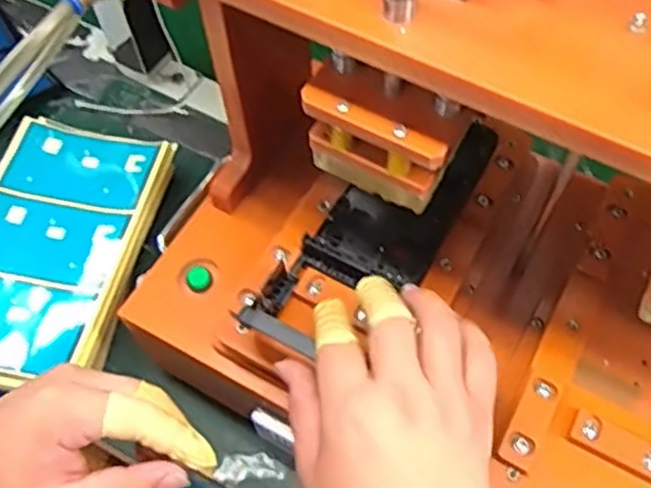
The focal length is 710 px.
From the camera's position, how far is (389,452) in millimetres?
322

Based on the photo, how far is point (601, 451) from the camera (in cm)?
39.6

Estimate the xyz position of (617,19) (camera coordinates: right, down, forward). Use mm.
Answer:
(122, -94, 287)

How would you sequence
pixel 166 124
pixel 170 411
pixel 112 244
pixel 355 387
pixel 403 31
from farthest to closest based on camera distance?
pixel 166 124 > pixel 112 244 > pixel 170 411 > pixel 355 387 > pixel 403 31

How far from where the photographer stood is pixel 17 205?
2.046ft

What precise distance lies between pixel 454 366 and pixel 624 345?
0.506 ft

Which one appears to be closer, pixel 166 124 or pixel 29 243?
pixel 29 243

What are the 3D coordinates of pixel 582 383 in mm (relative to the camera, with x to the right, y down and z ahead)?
(153, 82, 418)

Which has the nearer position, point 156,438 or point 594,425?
point 156,438

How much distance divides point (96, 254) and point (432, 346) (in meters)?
0.345

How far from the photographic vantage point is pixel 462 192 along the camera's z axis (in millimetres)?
474

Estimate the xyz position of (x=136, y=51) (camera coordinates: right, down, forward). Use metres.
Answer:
(-0.183, -0.187, 0.685)

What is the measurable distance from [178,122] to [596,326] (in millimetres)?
445

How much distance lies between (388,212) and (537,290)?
0.388 ft

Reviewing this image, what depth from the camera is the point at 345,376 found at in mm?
337

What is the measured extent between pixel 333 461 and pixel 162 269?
0.220 m

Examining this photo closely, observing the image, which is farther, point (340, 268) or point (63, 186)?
point (63, 186)

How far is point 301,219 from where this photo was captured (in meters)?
0.488

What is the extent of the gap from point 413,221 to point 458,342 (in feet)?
0.443

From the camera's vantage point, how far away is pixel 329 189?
1.605 ft

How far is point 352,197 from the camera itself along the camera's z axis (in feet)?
1.571

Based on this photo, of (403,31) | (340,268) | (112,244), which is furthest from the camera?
(112,244)

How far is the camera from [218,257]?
504 mm
